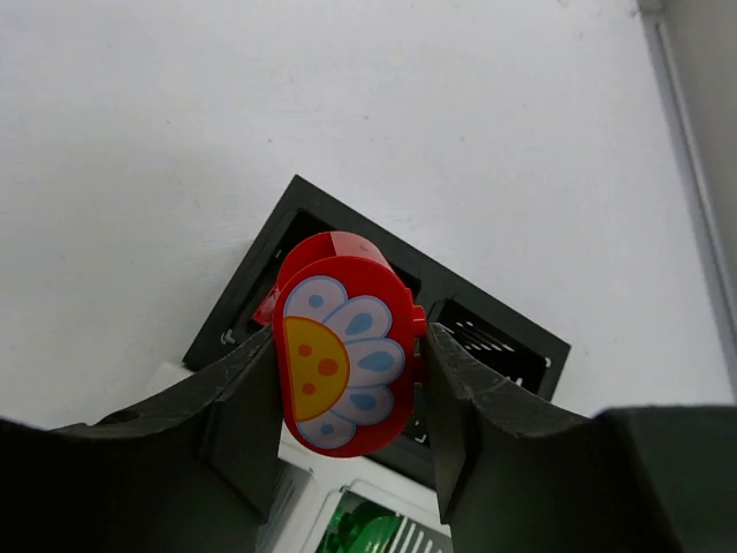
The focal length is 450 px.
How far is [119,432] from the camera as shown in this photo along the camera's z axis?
6.1 centimetres

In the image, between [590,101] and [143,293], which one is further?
[590,101]

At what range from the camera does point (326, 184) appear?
14.55 inches

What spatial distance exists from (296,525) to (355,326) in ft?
0.434

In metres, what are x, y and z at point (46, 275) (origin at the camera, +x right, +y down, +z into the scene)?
(-0.221, -0.005, 0.303)

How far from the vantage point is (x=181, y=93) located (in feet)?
1.129

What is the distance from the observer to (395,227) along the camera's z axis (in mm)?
383

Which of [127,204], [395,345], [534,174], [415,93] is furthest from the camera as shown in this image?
[534,174]

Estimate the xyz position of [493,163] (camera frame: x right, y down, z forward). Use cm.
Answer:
(11.4, -11.2, 42.1)

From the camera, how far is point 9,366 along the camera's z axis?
0.290 m

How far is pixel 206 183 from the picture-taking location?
342mm

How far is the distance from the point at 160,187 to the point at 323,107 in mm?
146

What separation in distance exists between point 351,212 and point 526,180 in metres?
0.258

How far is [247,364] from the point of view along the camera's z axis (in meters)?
0.105

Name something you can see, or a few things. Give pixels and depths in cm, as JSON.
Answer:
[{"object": "red flower brick", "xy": [340, 381], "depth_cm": 13.0}]

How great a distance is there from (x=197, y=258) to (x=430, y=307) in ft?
0.613

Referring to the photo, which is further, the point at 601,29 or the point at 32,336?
the point at 601,29

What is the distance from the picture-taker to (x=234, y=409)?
8.8 cm
